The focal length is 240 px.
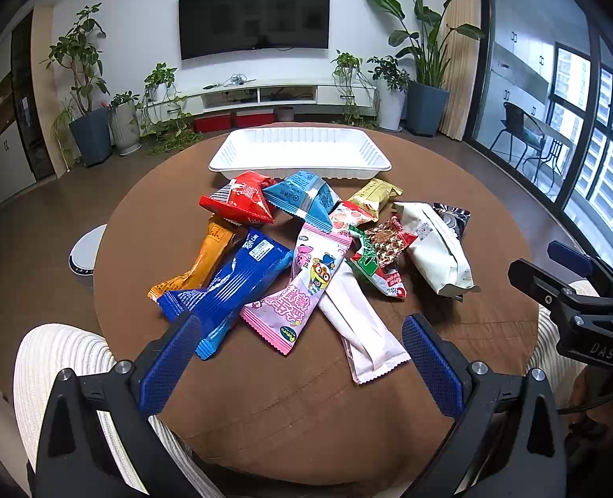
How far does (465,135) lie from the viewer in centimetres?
227.8

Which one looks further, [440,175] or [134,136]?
[134,136]

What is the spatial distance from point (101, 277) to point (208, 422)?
212mm

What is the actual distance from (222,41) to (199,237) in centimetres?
211.3

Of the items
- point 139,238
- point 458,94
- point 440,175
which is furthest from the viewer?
point 458,94

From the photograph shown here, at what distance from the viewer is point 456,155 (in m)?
1.917

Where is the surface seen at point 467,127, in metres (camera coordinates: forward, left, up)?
(2.195, -1.962, 1.446)

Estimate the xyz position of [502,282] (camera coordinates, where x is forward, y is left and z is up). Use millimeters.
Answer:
(231, -246, -43)

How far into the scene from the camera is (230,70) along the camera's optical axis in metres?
1.651

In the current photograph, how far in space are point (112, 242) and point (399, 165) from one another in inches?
20.10

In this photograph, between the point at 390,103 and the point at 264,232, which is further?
the point at 390,103

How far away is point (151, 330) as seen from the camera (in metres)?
0.182

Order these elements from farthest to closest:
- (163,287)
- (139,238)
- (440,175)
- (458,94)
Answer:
(458,94)
(440,175)
(139,238)
(163,287)

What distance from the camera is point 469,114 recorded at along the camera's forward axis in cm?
207.8

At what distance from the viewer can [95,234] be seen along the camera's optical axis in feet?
1.745

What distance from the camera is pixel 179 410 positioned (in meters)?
0.138

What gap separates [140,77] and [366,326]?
2.483m

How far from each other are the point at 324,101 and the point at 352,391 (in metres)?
2.312

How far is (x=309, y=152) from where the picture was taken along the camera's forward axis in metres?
0.458

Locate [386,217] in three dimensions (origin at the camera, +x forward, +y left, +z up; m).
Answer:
(0.312, -0.107, 0.042)

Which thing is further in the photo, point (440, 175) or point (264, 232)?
point (440, 175)

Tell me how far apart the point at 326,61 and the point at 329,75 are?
149 mm

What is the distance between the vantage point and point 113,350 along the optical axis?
0.523 feet
